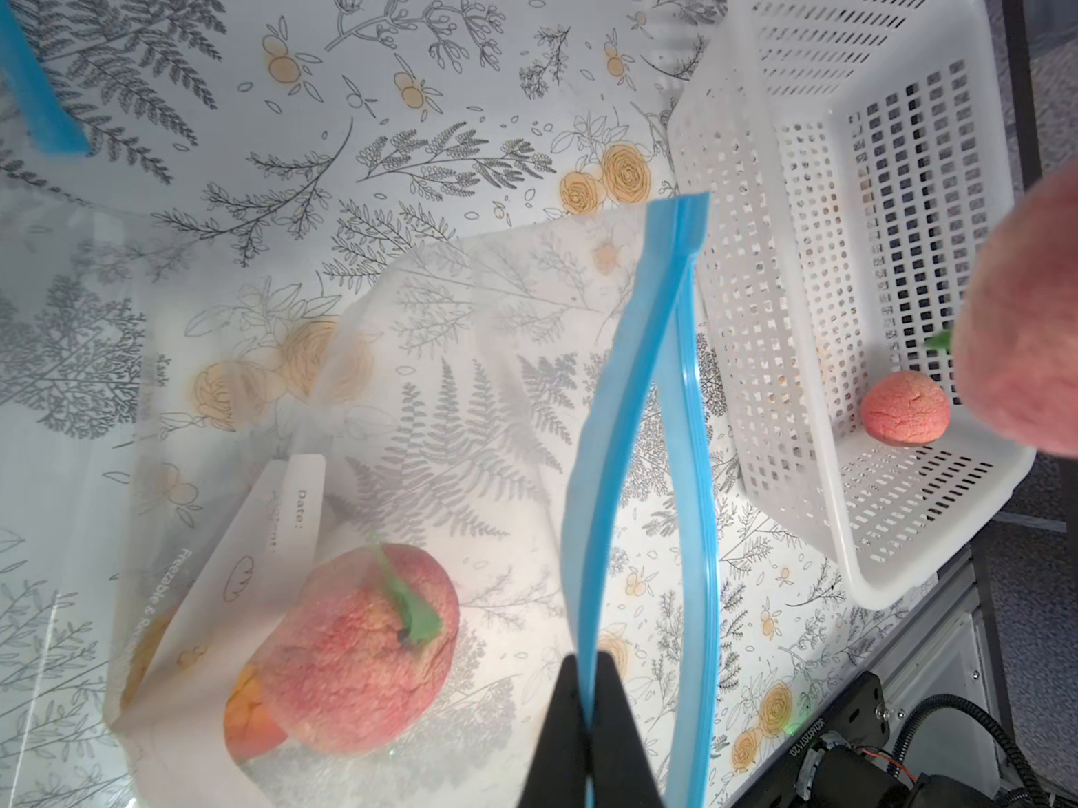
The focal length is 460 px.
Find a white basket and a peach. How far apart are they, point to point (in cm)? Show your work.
White basket: pixel (842, 98), depth ≈ 38.1 cm
Peach: pixel (906, 405), depth ≈ 38.2 cm
Gap in the image plane ≈ 24.2 cm
Depth gap = 38.2 - 38.1 = 0.1 cm
Total distance = sqrt(gap in the image plane^2 + depth gap^2) = sqrt(24.2^2 + 0.1^2) = 24.2 cm
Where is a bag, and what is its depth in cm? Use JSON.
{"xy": [333, 675], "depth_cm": 17.7}
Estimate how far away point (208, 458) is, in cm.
20.4
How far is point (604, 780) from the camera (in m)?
0.06
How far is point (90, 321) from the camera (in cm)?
18.6
